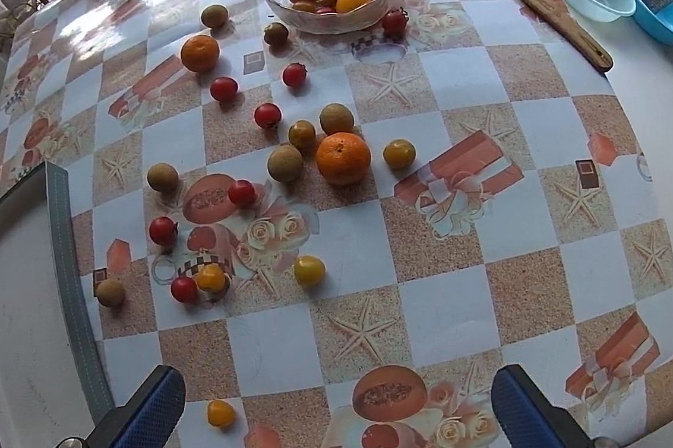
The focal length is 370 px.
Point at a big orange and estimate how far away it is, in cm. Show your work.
Pixel: (344, 158)
Edges: (316, 164), (370, 153)
Size in pixels = sqrt((370 - 316)^2 + (164 - 153)^2) = 55 px
Physical size: about 3.8 cm
Distance = focal length * physical size / size in pixels = 370 * 3.8 / 55 = 25.6 cm
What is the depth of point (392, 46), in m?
0.279
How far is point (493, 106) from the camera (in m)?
0.263
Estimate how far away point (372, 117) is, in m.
0.273
